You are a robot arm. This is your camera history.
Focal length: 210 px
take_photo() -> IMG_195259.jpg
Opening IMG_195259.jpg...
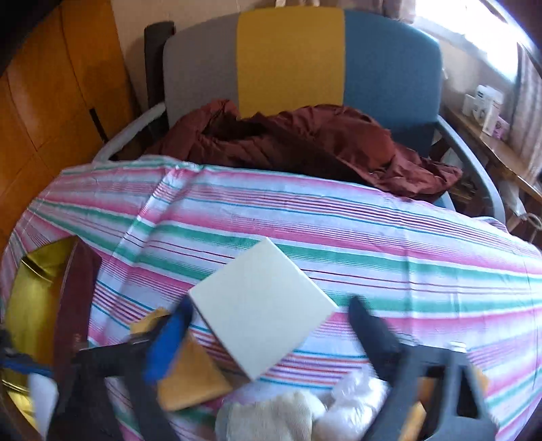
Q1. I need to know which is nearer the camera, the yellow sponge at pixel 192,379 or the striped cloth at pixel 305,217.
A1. yellow sponge

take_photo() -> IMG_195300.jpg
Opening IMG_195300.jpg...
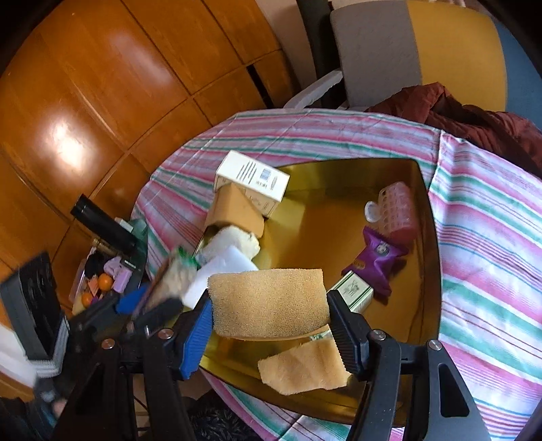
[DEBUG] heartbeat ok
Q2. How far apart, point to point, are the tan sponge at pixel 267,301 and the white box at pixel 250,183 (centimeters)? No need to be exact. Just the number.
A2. 20

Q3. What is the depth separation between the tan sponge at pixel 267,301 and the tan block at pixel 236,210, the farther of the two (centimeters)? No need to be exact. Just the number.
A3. 16

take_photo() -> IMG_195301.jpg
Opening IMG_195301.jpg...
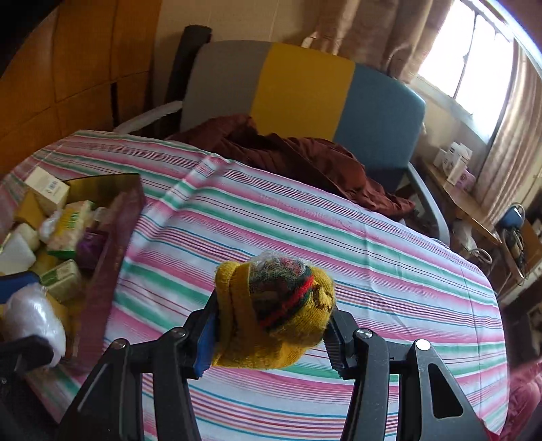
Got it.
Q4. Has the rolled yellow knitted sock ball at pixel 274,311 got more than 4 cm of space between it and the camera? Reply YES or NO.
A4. YES

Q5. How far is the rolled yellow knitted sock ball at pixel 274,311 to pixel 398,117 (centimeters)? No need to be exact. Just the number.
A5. 97

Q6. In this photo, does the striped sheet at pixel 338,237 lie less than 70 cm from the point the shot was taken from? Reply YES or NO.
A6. YES

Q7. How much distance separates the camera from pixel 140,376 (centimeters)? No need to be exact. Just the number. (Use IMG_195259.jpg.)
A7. 5

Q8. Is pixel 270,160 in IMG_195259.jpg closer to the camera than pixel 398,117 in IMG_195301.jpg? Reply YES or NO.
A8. YES

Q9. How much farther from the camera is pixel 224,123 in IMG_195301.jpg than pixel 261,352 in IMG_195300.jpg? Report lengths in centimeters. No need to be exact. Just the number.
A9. 31

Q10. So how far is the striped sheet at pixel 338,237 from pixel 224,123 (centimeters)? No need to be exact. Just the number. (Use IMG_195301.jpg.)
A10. 44

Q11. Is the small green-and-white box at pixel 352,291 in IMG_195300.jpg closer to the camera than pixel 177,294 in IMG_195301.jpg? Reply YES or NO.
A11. YES

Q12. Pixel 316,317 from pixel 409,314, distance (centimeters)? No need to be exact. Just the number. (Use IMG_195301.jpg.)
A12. 28

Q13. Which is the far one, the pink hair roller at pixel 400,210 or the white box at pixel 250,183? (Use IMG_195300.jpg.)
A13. white box

